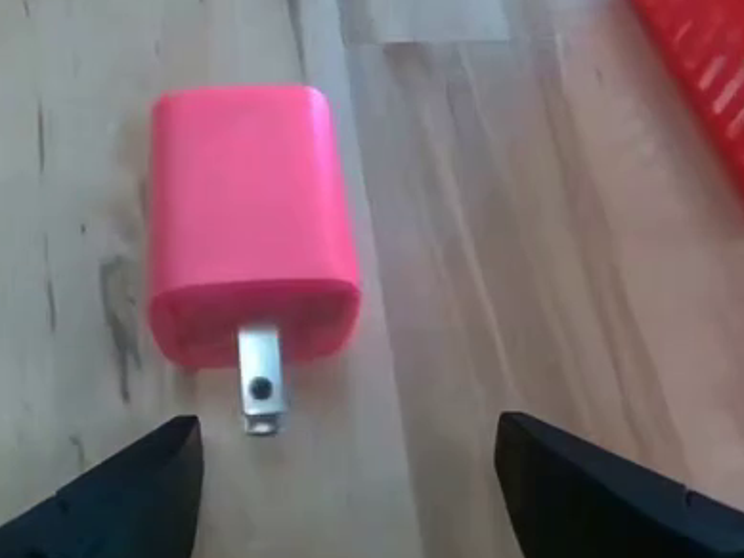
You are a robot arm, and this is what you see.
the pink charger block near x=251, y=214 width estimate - 1.2in
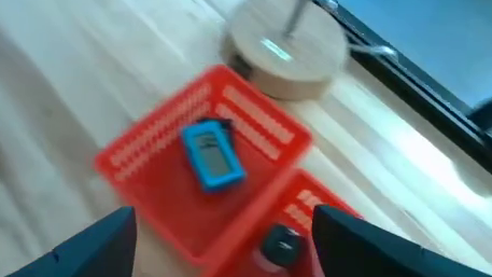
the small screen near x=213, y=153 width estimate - 1.6in
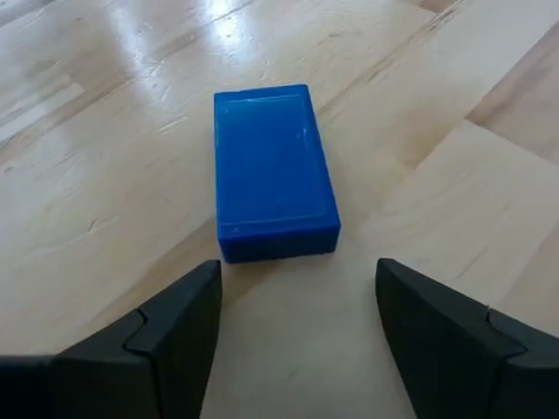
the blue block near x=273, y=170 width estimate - 1.3in
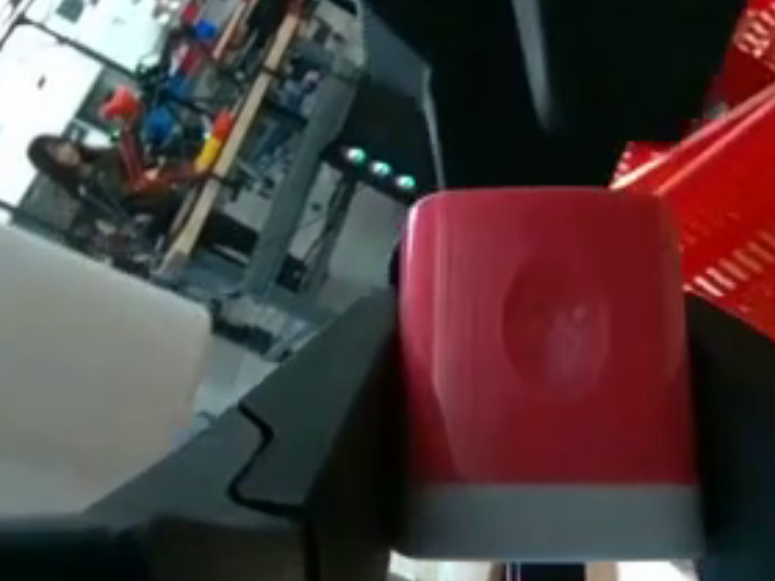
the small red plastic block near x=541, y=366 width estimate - 1.1in
